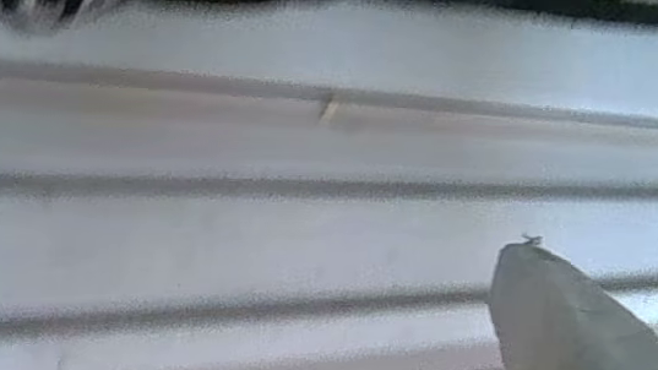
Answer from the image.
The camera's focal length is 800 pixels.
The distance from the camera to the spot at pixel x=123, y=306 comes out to 23 centimeters.
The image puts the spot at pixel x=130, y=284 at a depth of 23 centimeters.
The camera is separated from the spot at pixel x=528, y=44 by 34 centimeters.
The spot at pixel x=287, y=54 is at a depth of 27 centimeters.
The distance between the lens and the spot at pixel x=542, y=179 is 35 centimeters.
